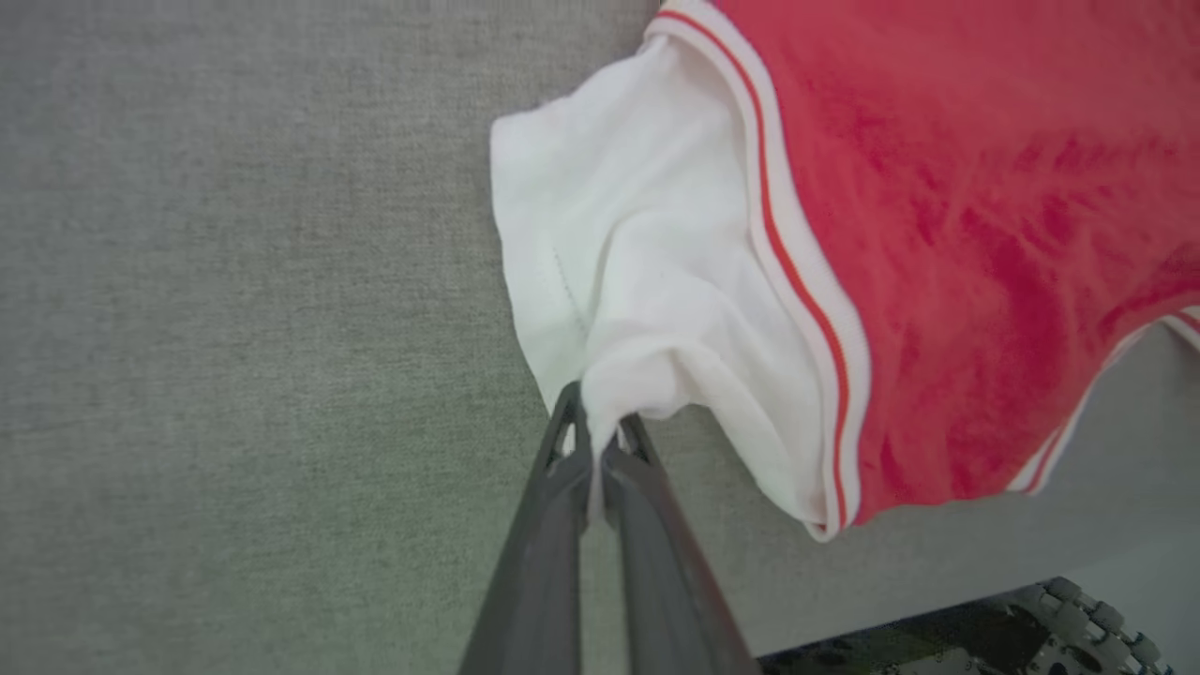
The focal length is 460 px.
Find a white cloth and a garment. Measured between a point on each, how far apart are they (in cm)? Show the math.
White cloth: pixel (660, 179), depth ≈ 12.0 cm
Garment: pixel (847, 209), depth ≈ 12.9 cm
Offset across the image ≈ 5.4 cm
Depth offset = 12.9 - 12.0 = 0.9 cm
Straight-line distance = √(offset across the image² + depth offset²) = √(5.4² + 0.9²) = 5.5 cm
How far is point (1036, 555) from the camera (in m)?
0.149
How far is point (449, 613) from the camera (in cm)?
11.5
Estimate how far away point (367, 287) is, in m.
0.115
